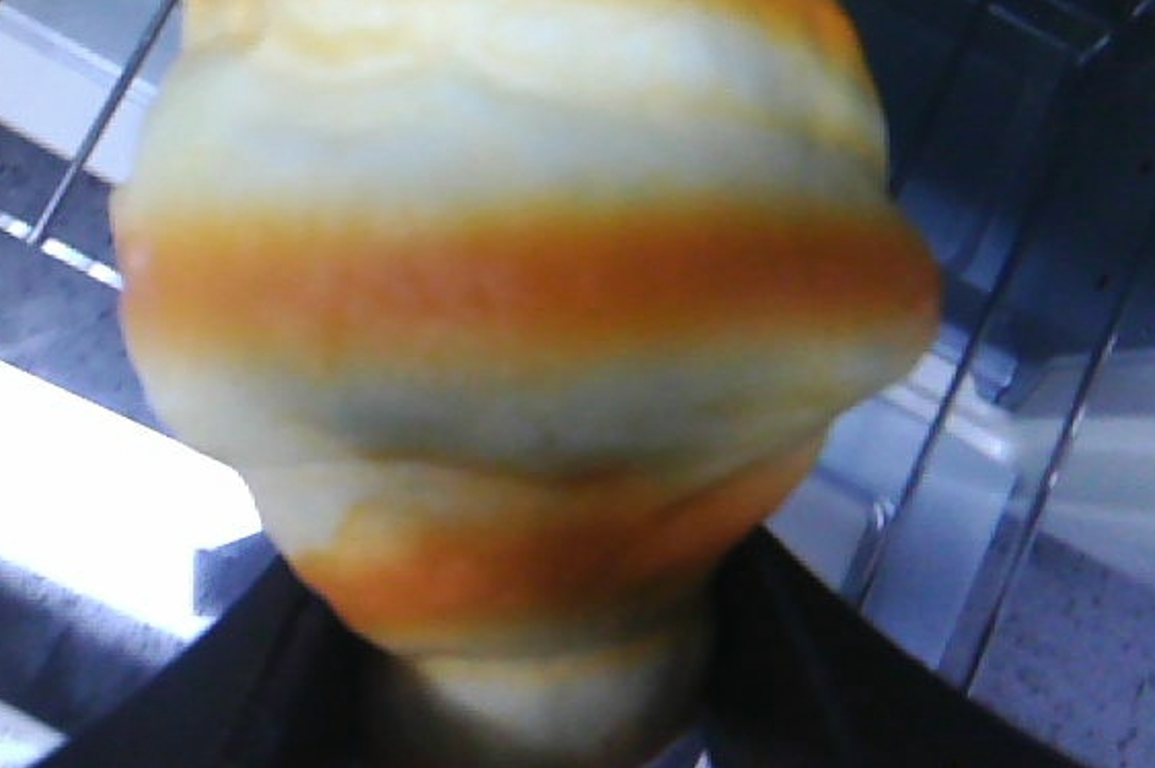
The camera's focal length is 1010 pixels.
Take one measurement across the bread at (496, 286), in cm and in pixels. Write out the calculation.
Physical span ≈ 6.5 cm
Endpoints: (171, 424), (883, 123)
Span in pixels = √((883 - 171)² + (424 - 123)²) = 773 px
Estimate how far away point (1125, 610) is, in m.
0.241
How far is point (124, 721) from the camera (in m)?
0.073
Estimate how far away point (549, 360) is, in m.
0.071
